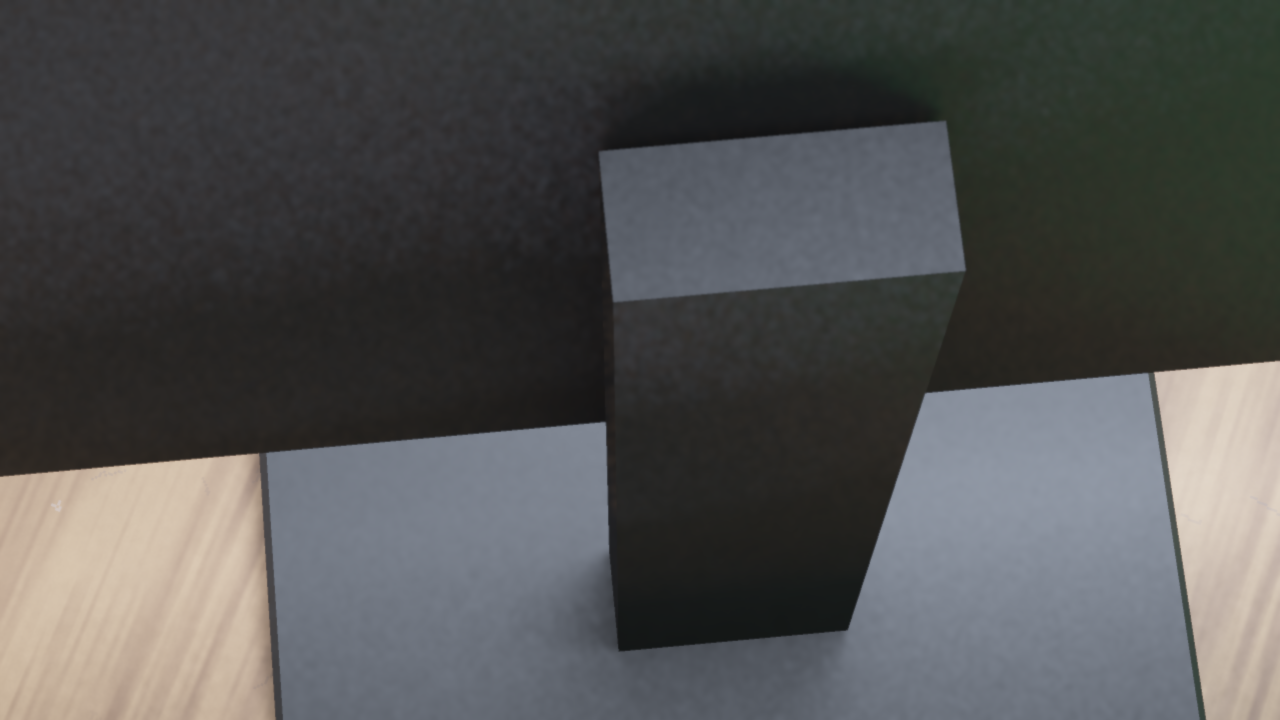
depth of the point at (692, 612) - 0.705 metres
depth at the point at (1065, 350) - 0.626 metres
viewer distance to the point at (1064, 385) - 0.759 metres
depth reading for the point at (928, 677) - 0.738 metres
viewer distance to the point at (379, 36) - 0.441 metres
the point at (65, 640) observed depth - 0.750 metres
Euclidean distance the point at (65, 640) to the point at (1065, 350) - 0.266 metres
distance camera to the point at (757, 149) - 0.489 metres
